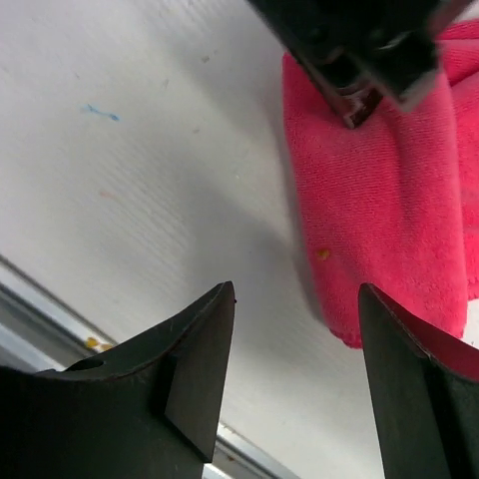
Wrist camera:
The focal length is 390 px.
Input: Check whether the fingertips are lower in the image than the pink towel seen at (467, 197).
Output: Yes
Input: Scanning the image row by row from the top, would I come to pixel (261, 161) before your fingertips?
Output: Yes
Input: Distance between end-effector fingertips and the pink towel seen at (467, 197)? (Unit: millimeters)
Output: About 107 millimetres
